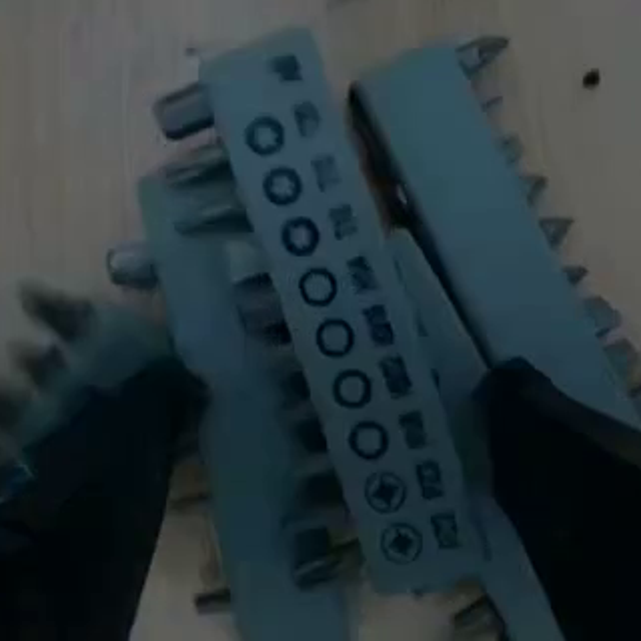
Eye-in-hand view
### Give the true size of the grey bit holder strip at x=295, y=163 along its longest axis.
0.088 meters

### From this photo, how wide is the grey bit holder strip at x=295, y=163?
0.018 meters

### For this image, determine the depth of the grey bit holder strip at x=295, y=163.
0.098 meters

